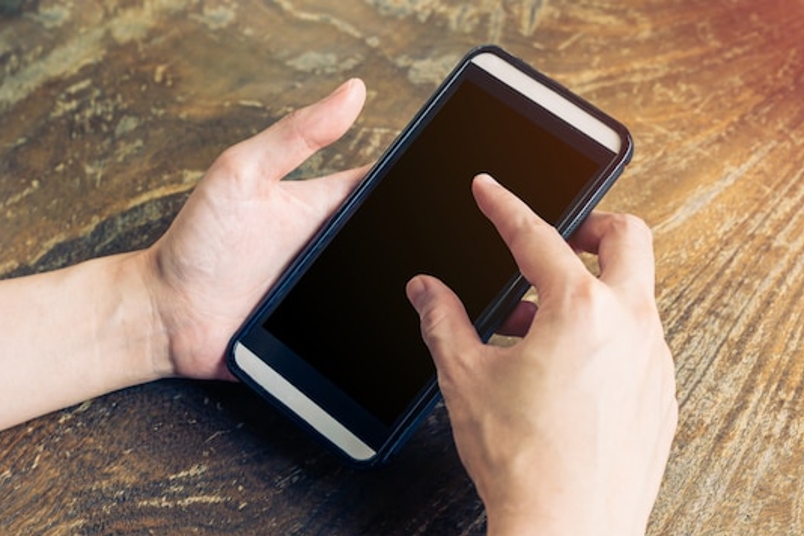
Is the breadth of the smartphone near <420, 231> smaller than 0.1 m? Yep
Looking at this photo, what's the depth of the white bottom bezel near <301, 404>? The white bottom bezel near <301, 404> sits about 0.455 m away.
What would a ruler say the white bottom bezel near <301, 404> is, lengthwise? Roughly 0.062 m.
